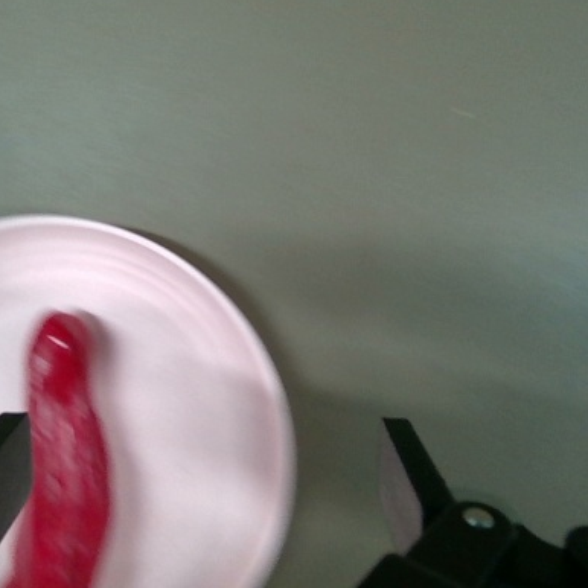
In the wrist-mounted camera's picture, how far above or below the tool's aim does the red chili pepper appear?
Answer: The TCP, moving up or down in the tool frame to center on the red chili pepper, needs to go 0.057 m down.
Sideways, where's the red chili pepper compared to the fingertips?
Answer: The off-center distance of the red chili pepper from the gripper centerline is 0.060 m to the left.
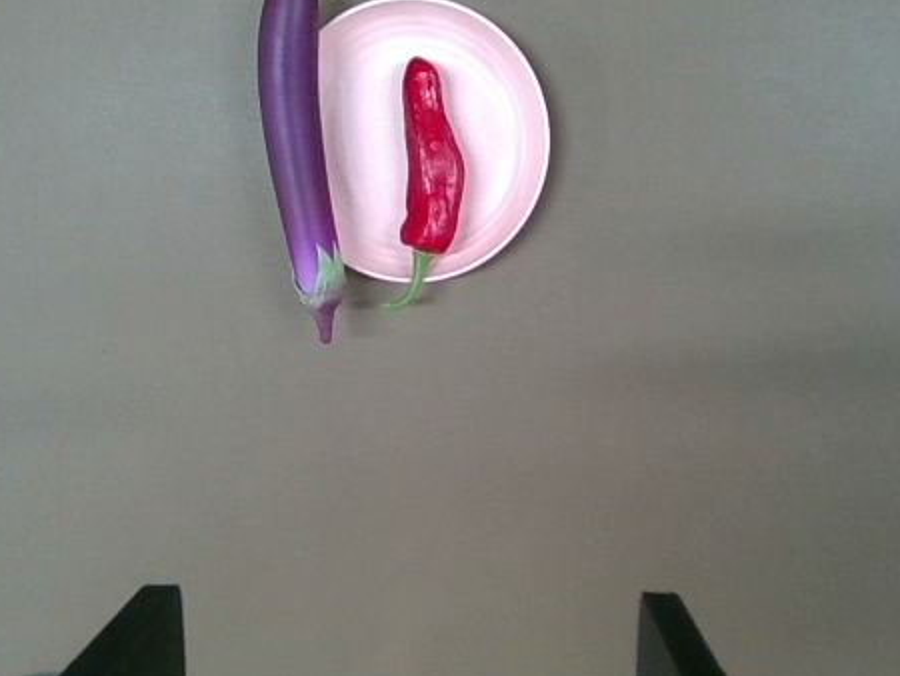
In the wrist-mounted camera's picture, how far above or below the tool's aim does the red chili pepper appear?
Answer: The TCP, moving up or down in the tool frame to center on the red chili pepper, needs to go 0.137 m up.
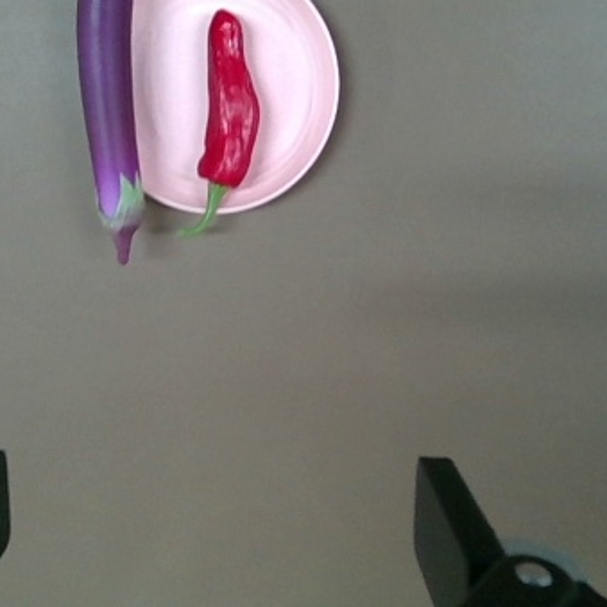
In the wrist-mounted camera's picture, how far above or below the tool's aim does the plate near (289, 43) appear?
Answer: The TCP, moving up or down in the tool frame to center on the plate, needs to go 0.179 m up.
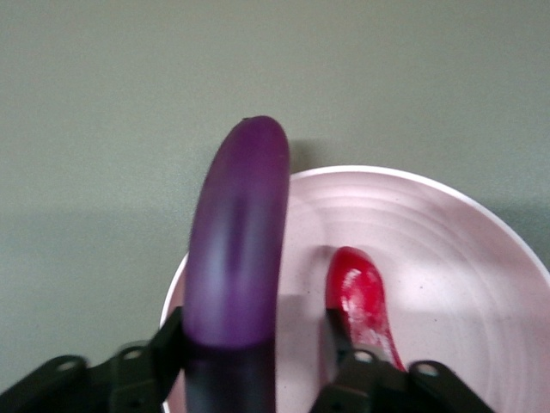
In the wrist-mounted camera's picture, how far above or below the tool's aim does the plate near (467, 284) appear?
Answer: The TCP, moving up or down in the tool frame to center on the plate, needs to go 0.024 m up.
